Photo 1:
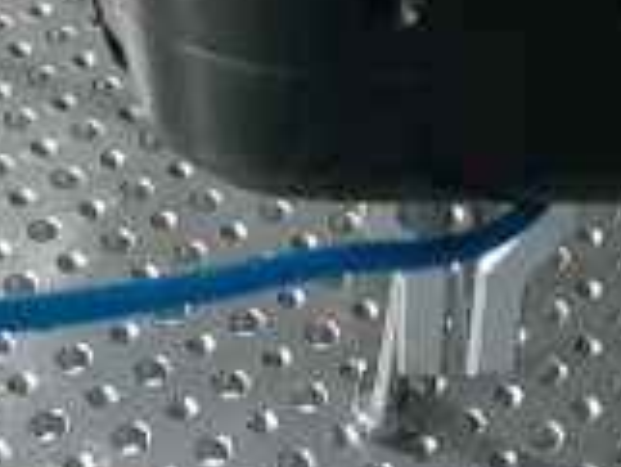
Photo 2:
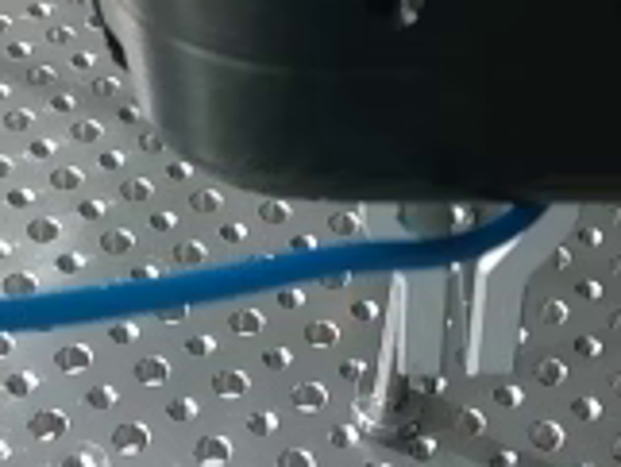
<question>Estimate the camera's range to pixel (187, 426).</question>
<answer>approximately 28.5cm</answer>
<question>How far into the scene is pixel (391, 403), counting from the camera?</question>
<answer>approximately 28.2cm</answer>
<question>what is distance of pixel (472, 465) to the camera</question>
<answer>approximately 28.2cm</answer>
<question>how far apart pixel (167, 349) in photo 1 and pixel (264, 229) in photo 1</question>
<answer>approximately 4.8cm</answer>
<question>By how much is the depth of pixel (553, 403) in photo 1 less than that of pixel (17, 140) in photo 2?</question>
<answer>5.2cm</answer>
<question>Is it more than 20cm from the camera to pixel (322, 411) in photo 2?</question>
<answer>yes</answer>
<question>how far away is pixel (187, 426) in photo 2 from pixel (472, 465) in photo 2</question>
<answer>approximately 7.0cm</answer>
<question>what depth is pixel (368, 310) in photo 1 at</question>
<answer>approximately 31.4cm</answer>
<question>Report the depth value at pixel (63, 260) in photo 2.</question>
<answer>approximately 31.8cm</answer>
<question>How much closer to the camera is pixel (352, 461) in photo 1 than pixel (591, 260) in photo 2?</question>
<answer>4.6cm</answer>
